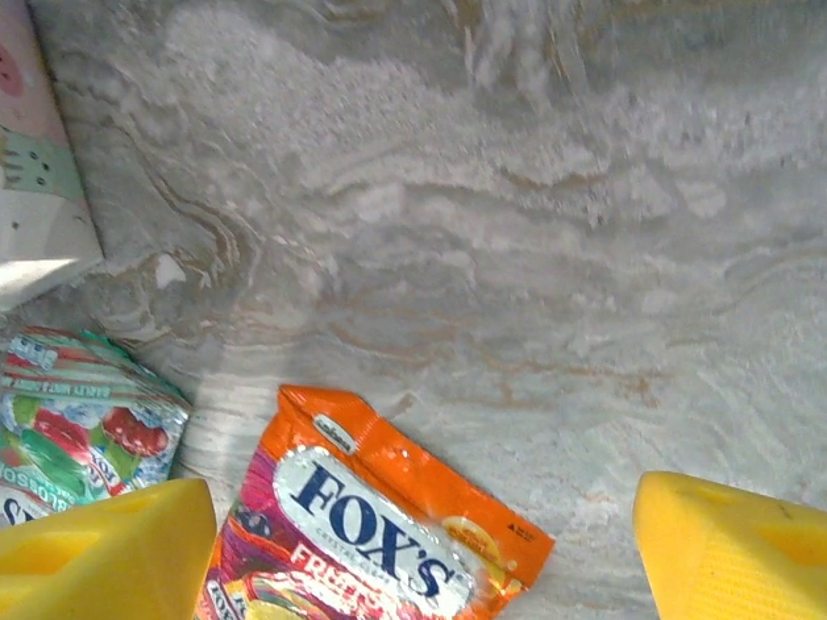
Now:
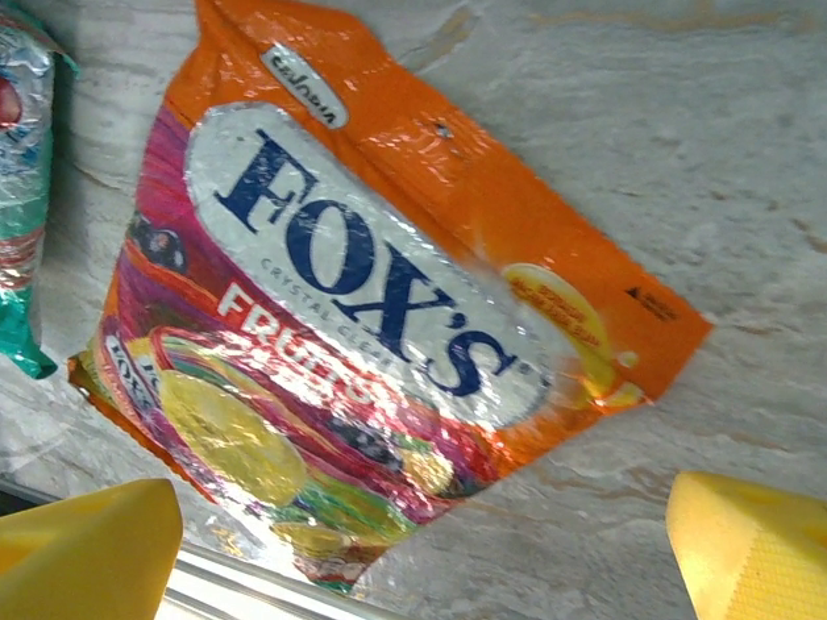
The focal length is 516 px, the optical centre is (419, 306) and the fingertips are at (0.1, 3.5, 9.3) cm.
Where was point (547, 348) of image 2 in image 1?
[469, 564]
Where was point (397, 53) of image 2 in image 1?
[379, 411]
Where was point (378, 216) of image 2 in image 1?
[376, 501]
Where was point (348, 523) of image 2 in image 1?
out of view
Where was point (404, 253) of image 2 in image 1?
[391, 520]
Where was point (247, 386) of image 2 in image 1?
[305, 606]
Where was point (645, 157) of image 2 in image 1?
[502, 459]
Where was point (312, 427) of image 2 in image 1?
out of view
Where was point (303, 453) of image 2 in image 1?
out of view
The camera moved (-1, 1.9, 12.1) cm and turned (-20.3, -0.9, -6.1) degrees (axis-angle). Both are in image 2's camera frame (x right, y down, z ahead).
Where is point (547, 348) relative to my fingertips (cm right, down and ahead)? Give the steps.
In image 1: (469, 564)
Lens distortion: small
Without the rotation = (469, 564) rotated by (20.3, 0.9, 6.1) degrees = (456, 367)
Parallax in x = 456 - 547 = -91 px
Pixels from centre = 456 - 419 = 37 px
Depth = (focal length * move right - pixels from centre * move ahead) / parallax = (516 * (-1) - 37 * 12.1) / (-91) = (-516 - 447.7) / (-91) = -963.7 / (-91) = 10.6 cm
Right of the camera = (x - centre x) * depth / focal length = (547 - 419) * 10.6 / 516 = 2.6 cm
Down from the camera = (y - centre y) * depth / focal length = (348 - 306) * 10.6 / 516 = 0.9 cm
From the fingertips = (right, down, depth) - fingertips = (2.6, 0.9, 10.6) - (0.1, 3.5, 9.3) = (2.5, -2.6, 1.3) cm
Between the fingers? no
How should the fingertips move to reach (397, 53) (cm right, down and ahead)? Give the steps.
In image 1: (379, 411)
Lens distortion: small
Without the rotation = (379, 411) rotated by (20.3, 0.9, 6.1) degrees = (386, 222)
Parallax in y = 222 - 53 = 169 px
Pixels from centre = 222 - 306 = -84 px
Depth = (focal length * move down - pixels from centre * move ahead) / parallax = (516 * 1.9 - (-84) * 12.1) / 169 = (980.4 - (-1016.4)) / 169 = 1996.8 / 169 = 11.8 cm
Right of the camera = (x - centre x) * depth / focal length = (397 - 419) * 11.8 / 516 = -0.5 cm
Down from the camera = (y - centre y) * depth / focal length = (53 - 306) * 11.8 / 516 = -5.8 cm
From the fingertips = (right, down, depth) - fingertips = (-0.5, -5.8, 11.8) - (0.1, 3.5, 9.3) = (-0.6, -9.3, 2.5) cm
Between the fingers? no
